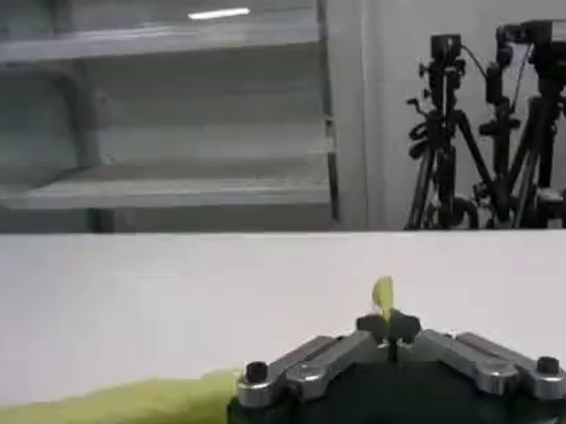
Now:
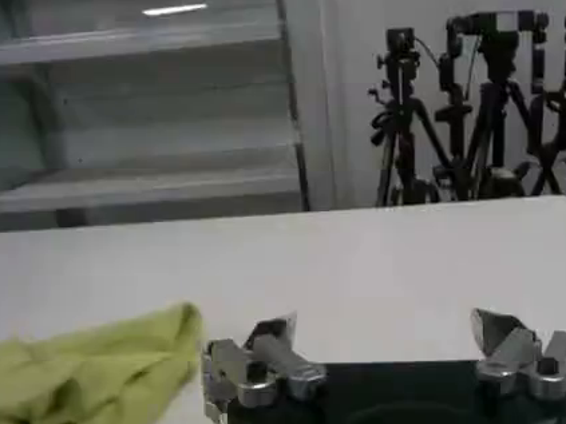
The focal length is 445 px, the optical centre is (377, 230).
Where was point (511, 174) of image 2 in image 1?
[558, 196]
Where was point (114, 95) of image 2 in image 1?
[149, 95]
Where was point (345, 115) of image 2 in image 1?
[382, 125]
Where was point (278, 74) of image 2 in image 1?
[315, 79]
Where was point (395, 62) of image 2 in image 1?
[440, 70]
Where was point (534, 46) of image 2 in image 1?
out of view
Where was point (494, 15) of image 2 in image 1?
[549, 23]
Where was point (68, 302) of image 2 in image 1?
[61, 326]
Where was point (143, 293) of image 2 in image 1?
[145, 321]
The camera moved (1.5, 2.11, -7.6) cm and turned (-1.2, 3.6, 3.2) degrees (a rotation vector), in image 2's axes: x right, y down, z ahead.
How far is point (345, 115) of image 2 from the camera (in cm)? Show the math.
In image 1: (382, 125)
Lens distortion: small
Corrected for the turn = (382, 125) rotated by (1.2, -3.6, -3.2) degrees = (348, 116)
Disparity in x = 348 − 345 = 3 px, too small to triangulate
Depth by eye ≈ 160.3 cm
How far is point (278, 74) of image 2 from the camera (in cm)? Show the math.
In image 1: (315, 79)
Lens distortion: small
Corrected for the turn = (315, 79) rotated by (1.2, -3.6, -3.2) degrees = (277, 71)
Disparity in y = 71 − 74 = -3 px, too small to triangulate
Depth by eye ≈ 139.8 cm
